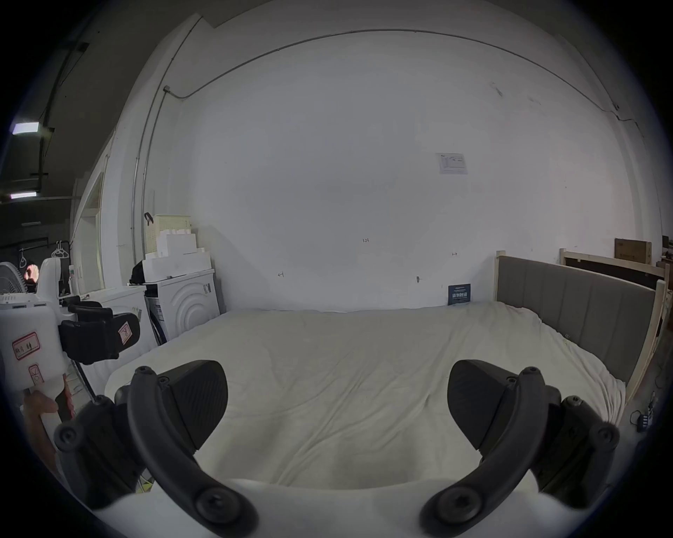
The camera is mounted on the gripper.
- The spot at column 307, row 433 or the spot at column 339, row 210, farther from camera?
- the spot at column 339, row 210
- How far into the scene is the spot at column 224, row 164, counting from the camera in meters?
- about 1.44 metres
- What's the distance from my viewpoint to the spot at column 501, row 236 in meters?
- about 1.11 metres
